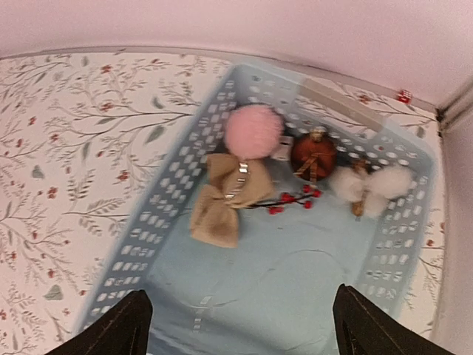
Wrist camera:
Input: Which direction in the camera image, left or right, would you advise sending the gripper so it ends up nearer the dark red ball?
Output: Right
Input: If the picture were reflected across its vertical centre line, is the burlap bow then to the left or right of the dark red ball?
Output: Right
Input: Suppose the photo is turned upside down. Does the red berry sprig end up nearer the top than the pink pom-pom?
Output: Yes
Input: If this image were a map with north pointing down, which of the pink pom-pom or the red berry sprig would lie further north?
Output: The red berry sprig
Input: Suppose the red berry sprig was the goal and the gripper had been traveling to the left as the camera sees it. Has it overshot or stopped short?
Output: Overshot
